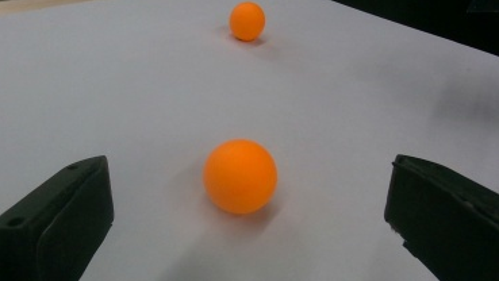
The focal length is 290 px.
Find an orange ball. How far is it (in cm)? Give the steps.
Pixel: (240, 172)
Edge pixels: (214, 150), (265, 202)
Size in pixels = √((265 − 214)² + (202 − 150)²) = 73 px
True size ≈ 3.7 cm
Distance from the camera = focal length × true size ÷ size in pixels = 290 × 3.7 ÷ 73 = 14.7 cm
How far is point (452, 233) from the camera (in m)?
0.062
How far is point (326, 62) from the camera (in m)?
0.322
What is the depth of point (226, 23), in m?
0.366
